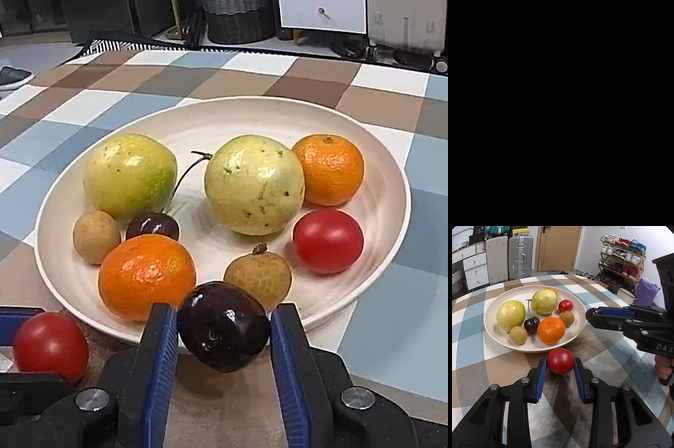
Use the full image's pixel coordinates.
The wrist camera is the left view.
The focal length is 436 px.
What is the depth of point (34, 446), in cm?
6.2
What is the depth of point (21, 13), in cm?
284.3
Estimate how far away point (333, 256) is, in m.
0.217
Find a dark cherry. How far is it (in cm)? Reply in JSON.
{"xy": [224, 324], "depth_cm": 12.5}
